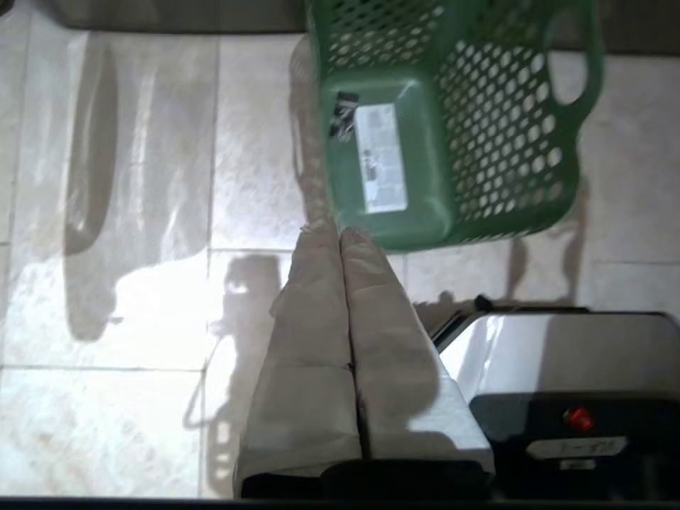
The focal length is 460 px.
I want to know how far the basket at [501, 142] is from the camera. The basket at [501, 142] appears at a camera distance of 661 millimetres.
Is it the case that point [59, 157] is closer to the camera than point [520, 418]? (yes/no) No.
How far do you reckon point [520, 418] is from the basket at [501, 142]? Taking depth into account, point [520, 418] and the basket at [501, 142] are 361 millimetres apart.
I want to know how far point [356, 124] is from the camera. Point [356, 124] appears at a camera distance of 811 millimetres.
